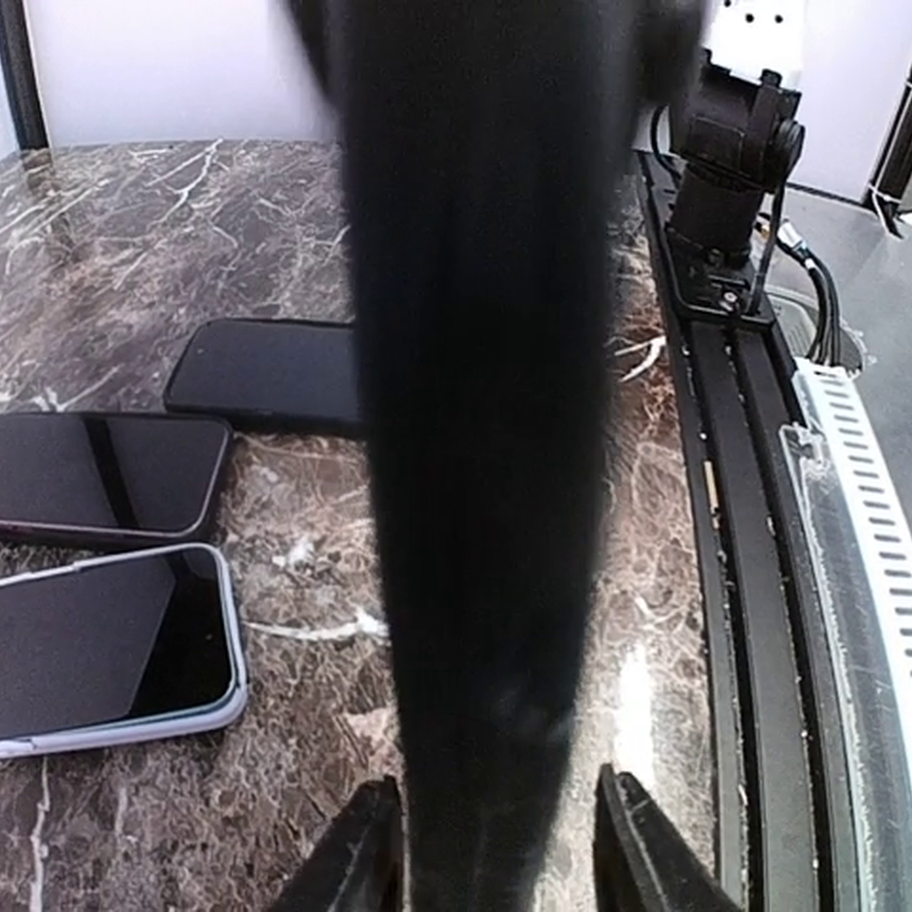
[request] Output the position of the phone minus the position of the fingertips, along camera axes x right, y down, z forward, in cm.
[reply] (-10.3, -9.7, 22.2)
